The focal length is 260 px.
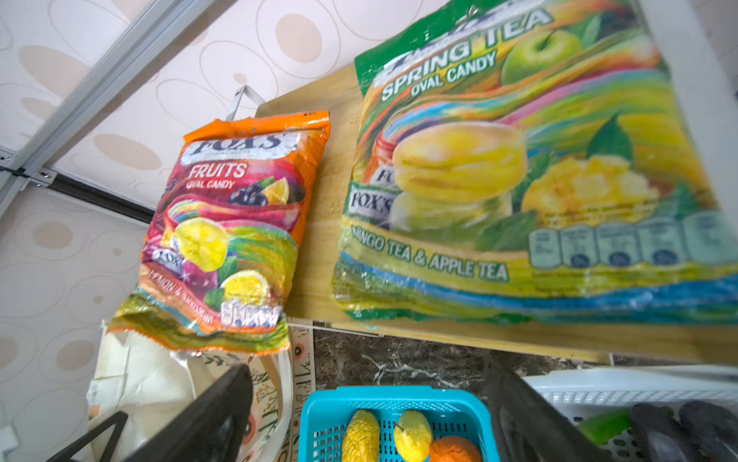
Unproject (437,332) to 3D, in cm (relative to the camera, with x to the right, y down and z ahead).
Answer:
(2.9, 4.0, 10.8)

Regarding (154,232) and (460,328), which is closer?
(460,328)

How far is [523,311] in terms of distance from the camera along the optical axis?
0.085 metres

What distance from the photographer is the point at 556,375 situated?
0.863 ft

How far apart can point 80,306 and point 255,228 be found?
0.751m

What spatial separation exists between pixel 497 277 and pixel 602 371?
26.6 cm

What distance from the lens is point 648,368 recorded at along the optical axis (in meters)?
0.236

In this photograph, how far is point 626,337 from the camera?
0.077 m

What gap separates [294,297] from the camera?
163 mm

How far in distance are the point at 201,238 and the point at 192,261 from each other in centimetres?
1.6

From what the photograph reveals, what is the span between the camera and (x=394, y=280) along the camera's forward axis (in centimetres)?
10.7

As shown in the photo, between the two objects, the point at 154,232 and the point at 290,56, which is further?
the point at 290,56

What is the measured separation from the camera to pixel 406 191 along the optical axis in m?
0.108

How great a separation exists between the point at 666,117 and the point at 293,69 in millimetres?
394

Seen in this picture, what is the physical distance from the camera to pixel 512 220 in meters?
0.089

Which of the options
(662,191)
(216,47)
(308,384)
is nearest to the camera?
(662,191)

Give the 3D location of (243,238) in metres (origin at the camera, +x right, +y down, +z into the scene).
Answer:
(-0.073, 0.005, 0.150)

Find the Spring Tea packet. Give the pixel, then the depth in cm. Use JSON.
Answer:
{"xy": [519, 180], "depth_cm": 9.1}
